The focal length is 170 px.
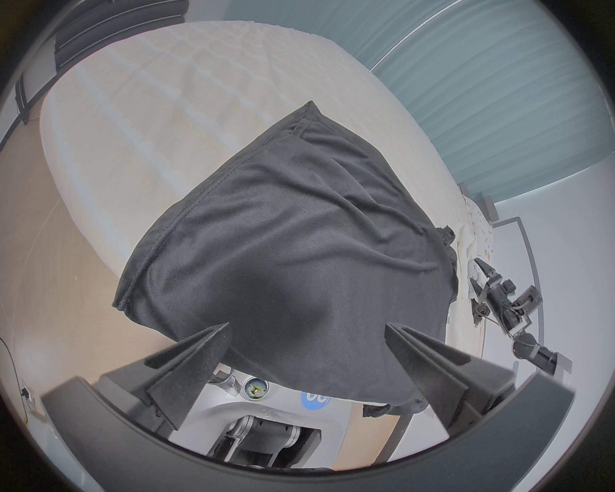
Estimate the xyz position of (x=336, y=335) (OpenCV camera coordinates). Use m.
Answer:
(0.033, 0.100, 0.173)

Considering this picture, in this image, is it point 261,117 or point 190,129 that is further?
point 261,117

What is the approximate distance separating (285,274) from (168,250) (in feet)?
0.348

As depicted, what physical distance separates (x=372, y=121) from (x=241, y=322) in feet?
1.780

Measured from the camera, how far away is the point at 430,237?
0.350m

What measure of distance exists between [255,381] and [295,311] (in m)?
0.082

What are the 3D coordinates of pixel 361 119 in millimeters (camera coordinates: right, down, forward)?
(137, -321, 346)

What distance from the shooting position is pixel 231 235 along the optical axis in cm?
14.1

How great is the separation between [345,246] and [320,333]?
106mm

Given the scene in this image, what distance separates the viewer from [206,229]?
13.2 cm

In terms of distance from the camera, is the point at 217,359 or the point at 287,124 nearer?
the point at 217,359

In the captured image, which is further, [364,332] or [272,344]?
[364,332]

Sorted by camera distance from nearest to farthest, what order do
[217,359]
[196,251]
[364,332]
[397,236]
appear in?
[217,359]
[196,251]
[364,332]
[397,236]

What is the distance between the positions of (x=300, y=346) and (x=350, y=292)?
8.5 centimetres

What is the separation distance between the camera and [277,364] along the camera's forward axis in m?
0.139

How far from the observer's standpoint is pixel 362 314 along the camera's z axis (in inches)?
7.74

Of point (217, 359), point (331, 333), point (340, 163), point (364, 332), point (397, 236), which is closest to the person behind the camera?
point (217, 359)

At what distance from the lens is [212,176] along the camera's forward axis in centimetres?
14.5

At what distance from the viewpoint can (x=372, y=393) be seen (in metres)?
0.187

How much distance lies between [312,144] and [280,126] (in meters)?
0.053

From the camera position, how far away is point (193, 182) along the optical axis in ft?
0.446

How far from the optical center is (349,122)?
0.311 metres

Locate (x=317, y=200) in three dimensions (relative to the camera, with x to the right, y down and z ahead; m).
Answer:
(0.013, -0.057, 0.199)
